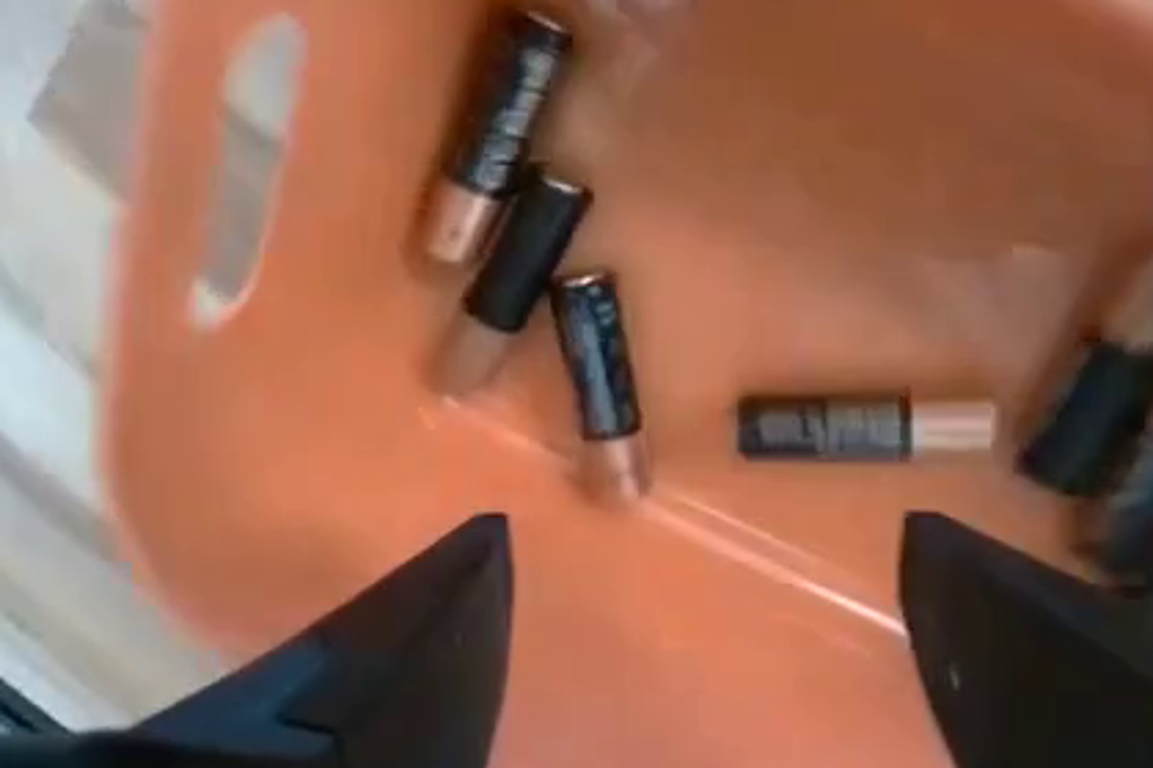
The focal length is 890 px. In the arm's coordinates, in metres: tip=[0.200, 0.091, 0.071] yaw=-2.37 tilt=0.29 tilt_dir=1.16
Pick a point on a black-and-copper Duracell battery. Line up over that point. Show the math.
Black-and-copper Duracell battery: at (491, 150)
Spot straight below the gripper: (787, 323)
Error right in the image ~ -0.054 m
Error up in the image ~ 0.033 m
Image right, in the arm's axes = (cos(yaw), sin(yaw)) = (cos(-2.37), sin(-2.37)) = (-0.717, -0.697)
Image up, in the arm's axes = (-sin(yaw), cos(yaw)) = (0.697, -0.717)
Move = error right * image right + error up * image up = -0.054 * (-0.717, -0.697) + 0.033 * (0.697, -0.717) = (0.062, 0.014) m
New position = tip + move = (0.200, 0.091) + (0.062, 0.014) = (0.262, 0.105) m
Distance to move = sqrt(0.062**2 + 0.014**2) = 0.064 m
Lined up before moving (within 0.02 m)? 0.064 >= 0.02, so no
